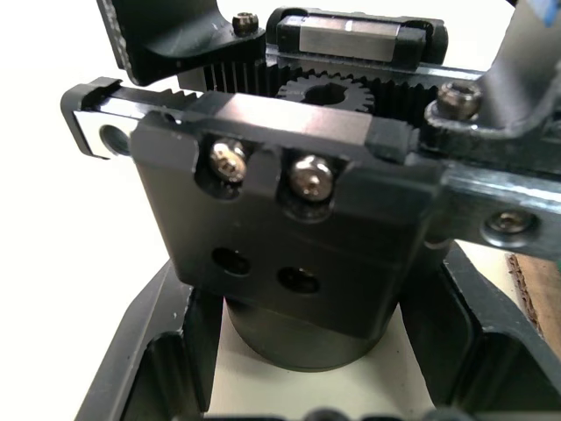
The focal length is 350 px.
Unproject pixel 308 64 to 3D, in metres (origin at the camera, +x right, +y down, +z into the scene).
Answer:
(0.005, -0.027, 0.065)

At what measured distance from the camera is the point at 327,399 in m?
0.079

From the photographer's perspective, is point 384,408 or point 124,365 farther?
point 384,408

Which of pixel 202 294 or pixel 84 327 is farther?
pixel 84 327

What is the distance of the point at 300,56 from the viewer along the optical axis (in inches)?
2.61

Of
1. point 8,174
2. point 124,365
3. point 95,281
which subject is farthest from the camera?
point 8,174

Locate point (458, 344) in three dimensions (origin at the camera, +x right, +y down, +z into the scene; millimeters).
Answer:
(31, 24, 60)

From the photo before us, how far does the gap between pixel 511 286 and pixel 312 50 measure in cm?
8.8

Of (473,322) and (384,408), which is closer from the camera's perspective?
(473,322)

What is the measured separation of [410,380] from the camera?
8.3 centimetres

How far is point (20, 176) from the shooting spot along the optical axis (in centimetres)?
13.1

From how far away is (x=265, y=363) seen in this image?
3.35 inches

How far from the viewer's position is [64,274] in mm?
101

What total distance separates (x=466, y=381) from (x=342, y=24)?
0.068 metres

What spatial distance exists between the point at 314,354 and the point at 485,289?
0.119ft

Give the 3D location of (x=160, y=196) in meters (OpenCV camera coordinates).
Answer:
(-0.017, -0.002, 0.049)

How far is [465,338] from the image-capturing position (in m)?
0.058

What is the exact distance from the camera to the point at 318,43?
2.53 inches

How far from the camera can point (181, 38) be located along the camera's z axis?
0.061m

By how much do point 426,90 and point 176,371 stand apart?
66 mm

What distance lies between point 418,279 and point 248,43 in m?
0.051

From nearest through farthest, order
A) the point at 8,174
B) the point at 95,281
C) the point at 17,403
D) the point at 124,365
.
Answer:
the point at 124,365
the point at 17,403
the point at 95,281
the point at 8,174
